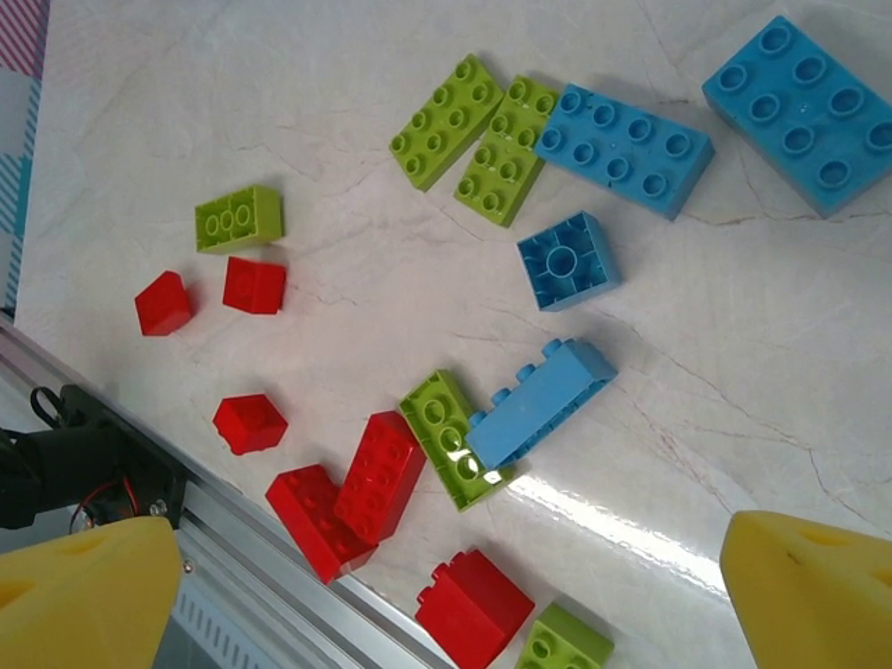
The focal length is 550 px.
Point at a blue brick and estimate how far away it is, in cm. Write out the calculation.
Location: (813, 119)
Edge pixels: (743, 49), (875, 181)
Size in the image = √((875 − 743)² + (181 − 49)²) = 187 px
Physical size ≈ 6.4 cm
Distance from the camera = focal length × physical size ÷ size in the image = 550 × 6.4 ÷ 187 = 18.8 cm
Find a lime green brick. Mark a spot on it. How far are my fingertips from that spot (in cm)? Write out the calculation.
Where the fingertips would meet: at (448, 543), depth ≈ 9.3 cm
Lime green brick: at (243, 219), depth ≈ 34.8 cm
Ahead = object depth − fingertip depth = 34.8 − 9.3 = 25.5 cm
Right of the fingertips ≈ -12.7 cm
Down from the fingertips ≈ -11.0 cm
Straight-line distance = √(ahead² + right² + down²) = √(25.5² + (-12.7)² + (-11.0)²) = 30.5 cm
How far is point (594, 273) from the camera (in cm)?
22.8
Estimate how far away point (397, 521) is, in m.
0.300
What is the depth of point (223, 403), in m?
0.338
